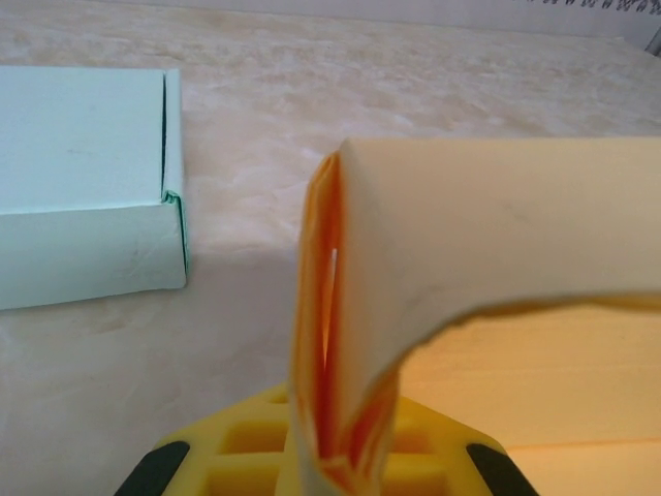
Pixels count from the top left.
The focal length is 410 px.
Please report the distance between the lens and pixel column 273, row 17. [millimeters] approx. 401 mm
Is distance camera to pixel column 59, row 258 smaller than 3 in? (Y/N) N
